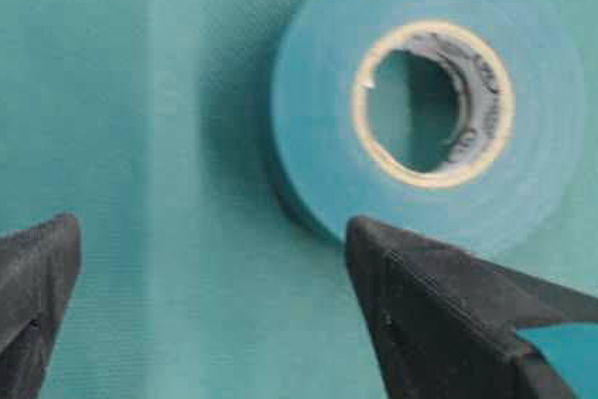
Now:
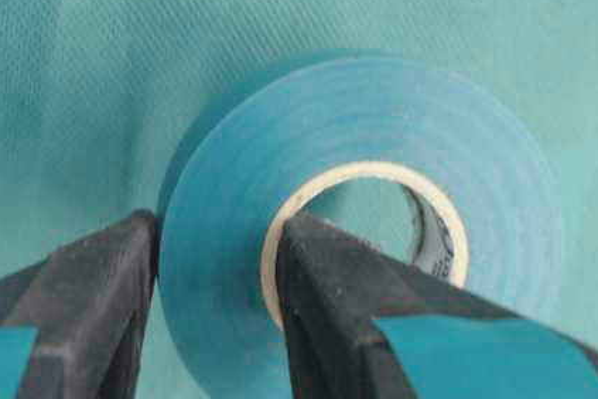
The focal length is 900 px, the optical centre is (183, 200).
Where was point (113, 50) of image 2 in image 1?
[203, 51]
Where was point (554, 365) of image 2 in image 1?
on the gripper
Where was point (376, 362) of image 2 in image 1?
on the gripper
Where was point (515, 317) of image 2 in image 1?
on the gripper
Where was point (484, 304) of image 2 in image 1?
on the gripper
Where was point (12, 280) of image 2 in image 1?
on the gripper
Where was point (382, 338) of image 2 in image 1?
on the gripper
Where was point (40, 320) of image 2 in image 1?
on the gripper
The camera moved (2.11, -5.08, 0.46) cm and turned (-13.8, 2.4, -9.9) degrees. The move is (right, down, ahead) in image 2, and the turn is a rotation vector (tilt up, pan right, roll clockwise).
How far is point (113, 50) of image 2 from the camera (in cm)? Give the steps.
Same point in image 1: (203, 51)
Lens distortion: small
Corrected for the turn = (203, 51) rotated by (13.8, -2.4, 9.9) degrees = (212, -182)
Parallax in y = -182 − 50 = -232 px
Pixels from centre = -182 − 200 = -382 px
Depth = (focal length × move down − pixels from centre × move ahead) ÷ parallax = (900 × (-5.08) − (-382) × 0.46) ÷ (-232) = (-4572 − (-175.72)) ÷ (-232) = -4396.28 ÷ (-232) = 18.9 cm
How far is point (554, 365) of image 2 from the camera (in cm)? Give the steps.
Same point in image 1: it moves with the camera, so can't triangulate
Depth ≈ 8.2 cm
